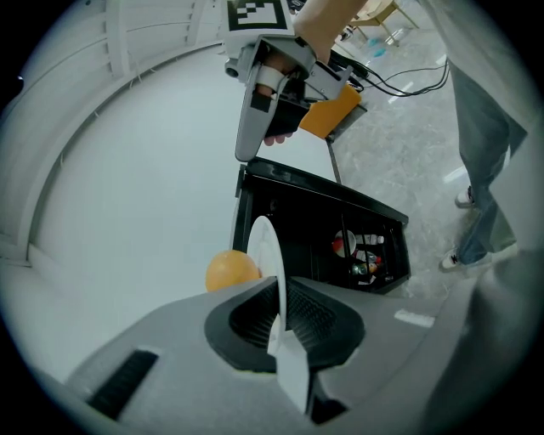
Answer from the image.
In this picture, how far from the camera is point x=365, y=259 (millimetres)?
630
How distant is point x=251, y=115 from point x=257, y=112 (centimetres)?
0.8
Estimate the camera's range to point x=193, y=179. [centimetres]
66.0
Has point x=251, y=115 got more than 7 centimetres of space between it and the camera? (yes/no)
Yes
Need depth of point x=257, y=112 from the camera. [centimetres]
10.9
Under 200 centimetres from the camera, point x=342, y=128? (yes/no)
Yes
